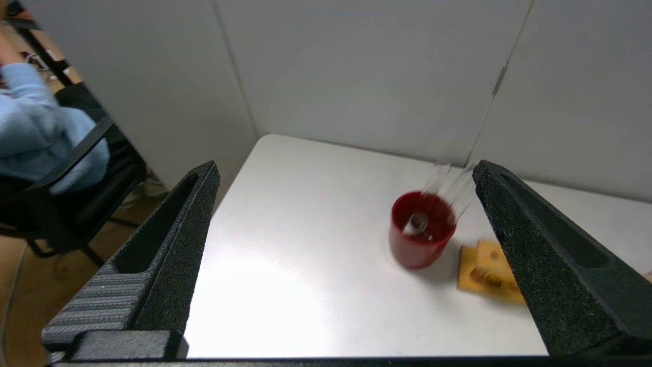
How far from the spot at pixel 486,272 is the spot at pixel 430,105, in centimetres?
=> Looks like 25.4 centimetres.
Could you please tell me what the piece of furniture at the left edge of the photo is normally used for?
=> It is a chair, which is normally used for sitting on.
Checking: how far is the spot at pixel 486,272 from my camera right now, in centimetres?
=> The camera is 38.3 centimetres from the spot at pixel 486,272.
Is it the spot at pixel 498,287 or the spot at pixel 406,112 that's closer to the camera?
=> I'd say the spot at pixel 498,287.
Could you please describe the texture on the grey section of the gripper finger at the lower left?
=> Ridged, with parallel grooves
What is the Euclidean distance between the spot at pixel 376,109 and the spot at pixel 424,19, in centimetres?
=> About 16.4 centimetres, straight-line.
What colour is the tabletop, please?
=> White
